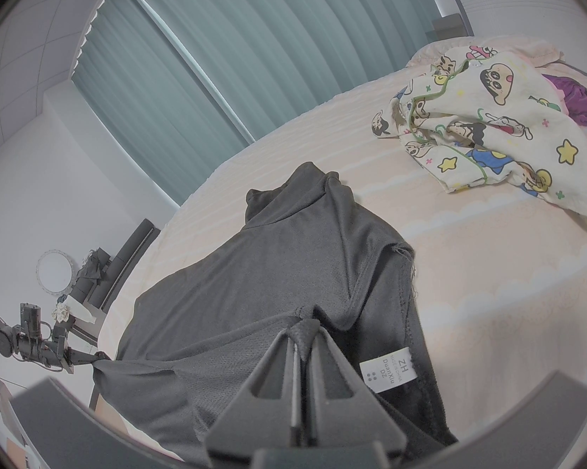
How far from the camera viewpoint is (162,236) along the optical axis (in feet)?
2.669

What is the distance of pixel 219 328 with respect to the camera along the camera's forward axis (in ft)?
0.605

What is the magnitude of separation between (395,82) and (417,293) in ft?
2.588

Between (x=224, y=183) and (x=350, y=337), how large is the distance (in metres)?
0.778

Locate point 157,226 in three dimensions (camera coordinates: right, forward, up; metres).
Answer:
(-1.805, 2.091, 0.110)

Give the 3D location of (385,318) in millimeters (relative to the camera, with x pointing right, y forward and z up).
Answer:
(63, 110, -58)

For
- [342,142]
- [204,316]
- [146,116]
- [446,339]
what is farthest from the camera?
[146,116]

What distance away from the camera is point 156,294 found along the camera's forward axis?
13.78 inches

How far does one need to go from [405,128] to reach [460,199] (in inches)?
6.40

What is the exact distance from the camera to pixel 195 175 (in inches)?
74.78

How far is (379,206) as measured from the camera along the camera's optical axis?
0.599 ft

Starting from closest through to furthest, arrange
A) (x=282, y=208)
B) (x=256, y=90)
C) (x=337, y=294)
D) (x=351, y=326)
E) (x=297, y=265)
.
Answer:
(x=351, y=326) → (x=337, y=294) → (x=297, y=265) → (x=282, y=208) → (x=256, y=90)

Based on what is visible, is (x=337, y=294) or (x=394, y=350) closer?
(x=394, y=350)

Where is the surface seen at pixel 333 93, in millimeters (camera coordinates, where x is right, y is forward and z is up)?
(293, 1120, 1041)

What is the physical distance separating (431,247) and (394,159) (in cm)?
15.2

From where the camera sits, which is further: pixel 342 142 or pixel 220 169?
pixel 220 169

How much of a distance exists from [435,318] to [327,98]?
1518mm

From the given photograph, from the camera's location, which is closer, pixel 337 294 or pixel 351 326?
pixel 351 326

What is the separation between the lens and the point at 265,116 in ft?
4.390

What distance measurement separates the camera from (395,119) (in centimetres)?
22.9

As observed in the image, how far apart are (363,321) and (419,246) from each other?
7.5 centimetres

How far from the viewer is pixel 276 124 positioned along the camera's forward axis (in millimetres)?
1375

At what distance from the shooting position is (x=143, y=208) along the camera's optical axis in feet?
6.363
